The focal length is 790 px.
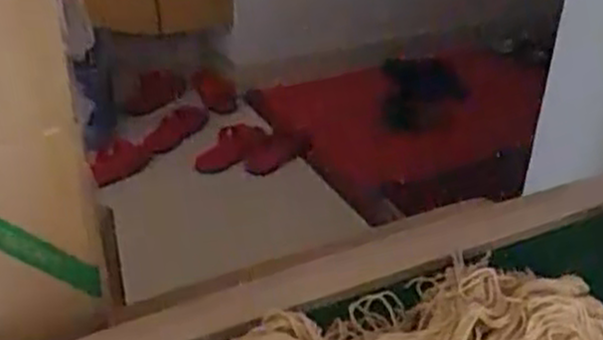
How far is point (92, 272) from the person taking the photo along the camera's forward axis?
0.658 meters

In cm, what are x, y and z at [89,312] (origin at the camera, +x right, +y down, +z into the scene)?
(-17.1, 11.8, 66.7)

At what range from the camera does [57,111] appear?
0.578m

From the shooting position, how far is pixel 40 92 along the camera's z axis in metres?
0.573

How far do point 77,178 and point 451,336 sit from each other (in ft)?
1.013

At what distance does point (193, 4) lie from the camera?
0.826 m

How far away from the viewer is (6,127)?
57.1cm

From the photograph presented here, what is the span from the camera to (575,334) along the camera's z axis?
0.526 metres

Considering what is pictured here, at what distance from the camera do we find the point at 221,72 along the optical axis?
966 millimetres

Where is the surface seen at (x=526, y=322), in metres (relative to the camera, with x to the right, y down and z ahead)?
(0.157, 0.107, 0.533)

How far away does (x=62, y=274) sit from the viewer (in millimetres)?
641

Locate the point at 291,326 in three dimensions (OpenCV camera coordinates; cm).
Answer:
(-0.7, 11.1, 55.7)

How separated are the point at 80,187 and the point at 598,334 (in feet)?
1.342

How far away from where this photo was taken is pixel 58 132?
58.6 cm
